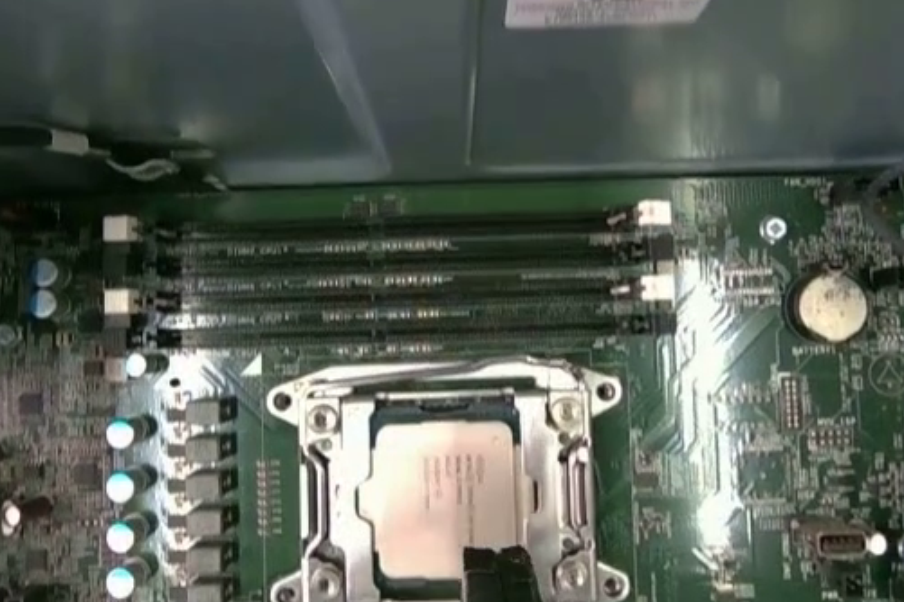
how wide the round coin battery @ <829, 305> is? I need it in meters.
0.024 meters wide.

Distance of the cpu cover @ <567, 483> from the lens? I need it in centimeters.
About 20.1 centimeters.

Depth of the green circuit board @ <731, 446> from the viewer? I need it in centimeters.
I'd say 20.8 centimeters.

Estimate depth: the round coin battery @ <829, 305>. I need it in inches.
Depth: 8.1 inches.

